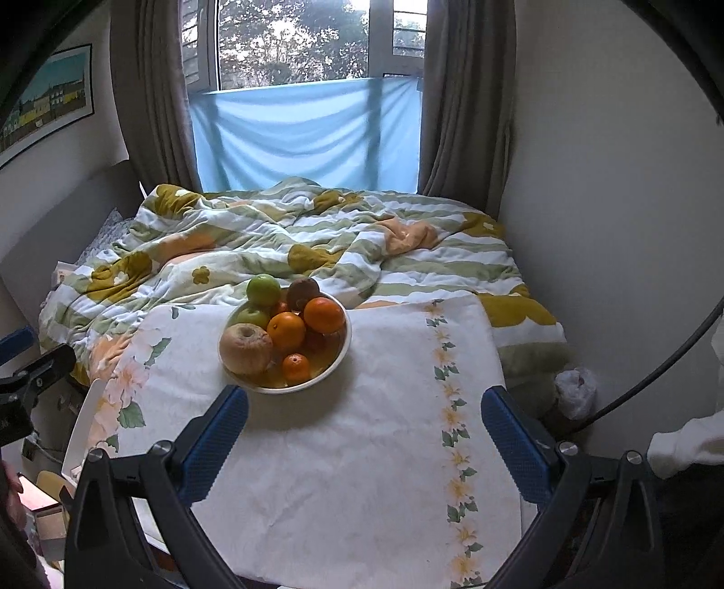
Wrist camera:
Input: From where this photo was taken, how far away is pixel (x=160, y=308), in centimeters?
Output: Somewhere near 46.2 centimeters.
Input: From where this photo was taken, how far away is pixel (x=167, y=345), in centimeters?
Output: Somewhere near 39.9 centimeters.
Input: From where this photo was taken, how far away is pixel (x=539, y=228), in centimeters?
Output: Somewhere near 90.9 centimeters.
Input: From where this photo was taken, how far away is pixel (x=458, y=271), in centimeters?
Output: Somewhere near 83.7 centimeters.
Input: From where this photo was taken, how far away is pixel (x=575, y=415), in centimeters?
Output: Somewhere near 57.9 centimeters.
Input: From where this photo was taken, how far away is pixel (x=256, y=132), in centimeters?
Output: Somewhere near 123.9 centimeters.
